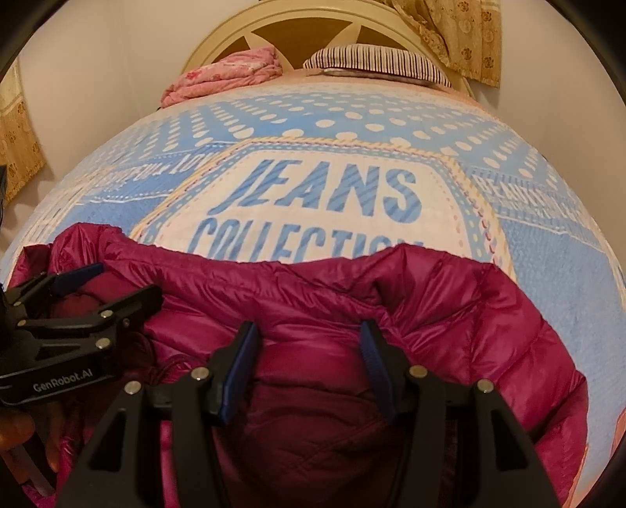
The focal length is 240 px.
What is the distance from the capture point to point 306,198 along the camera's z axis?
0.20m

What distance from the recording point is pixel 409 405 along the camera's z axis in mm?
63

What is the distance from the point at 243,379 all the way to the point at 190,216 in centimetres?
16.8

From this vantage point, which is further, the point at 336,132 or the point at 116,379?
the point at 336,132

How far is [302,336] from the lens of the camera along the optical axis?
0.11m

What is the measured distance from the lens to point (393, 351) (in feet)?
0.29

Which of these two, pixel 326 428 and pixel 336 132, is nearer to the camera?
pixel 326 428

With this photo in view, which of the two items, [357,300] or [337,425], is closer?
[337,425]

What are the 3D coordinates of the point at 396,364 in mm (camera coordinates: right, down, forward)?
(34, 37, 80)

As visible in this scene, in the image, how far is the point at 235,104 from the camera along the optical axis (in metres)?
0.51

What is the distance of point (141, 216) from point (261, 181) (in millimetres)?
139

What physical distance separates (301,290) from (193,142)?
14.63 inches

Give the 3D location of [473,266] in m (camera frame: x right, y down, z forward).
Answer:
(0.098, 0.000, 0.116)

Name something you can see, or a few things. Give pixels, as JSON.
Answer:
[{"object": "curtain", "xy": [462, 35]}, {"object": "headboard", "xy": [297, 31]}]

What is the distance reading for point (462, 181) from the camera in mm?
215

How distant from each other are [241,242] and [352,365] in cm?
11.8

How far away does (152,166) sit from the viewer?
30.4 cm

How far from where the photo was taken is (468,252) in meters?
0.15
